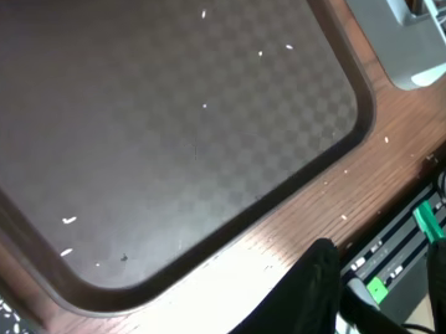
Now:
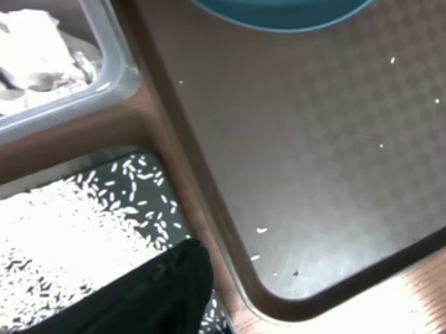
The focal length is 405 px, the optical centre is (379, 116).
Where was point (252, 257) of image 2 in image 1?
[63, 252]
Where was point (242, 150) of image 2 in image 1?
[24, 133]
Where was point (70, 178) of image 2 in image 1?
out of view
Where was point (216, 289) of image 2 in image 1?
[15, 301]
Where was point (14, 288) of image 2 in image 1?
out of view
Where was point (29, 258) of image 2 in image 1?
out of view
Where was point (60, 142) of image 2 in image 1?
out of view
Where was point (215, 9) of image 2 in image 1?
out of view
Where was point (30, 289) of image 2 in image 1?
out of view
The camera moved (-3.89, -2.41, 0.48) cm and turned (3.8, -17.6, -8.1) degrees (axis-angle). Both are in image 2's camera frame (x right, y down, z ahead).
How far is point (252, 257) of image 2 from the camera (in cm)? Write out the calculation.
In image 1: (63, 252)
Lens distortion: too large to triangulate
Estimated depth ≈ 32.7 cm
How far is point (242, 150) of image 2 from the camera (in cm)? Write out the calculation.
In image 1: (24, 133)
Lens distortion: too large to triangulate
Estimated depth ≈ 32.7 cm
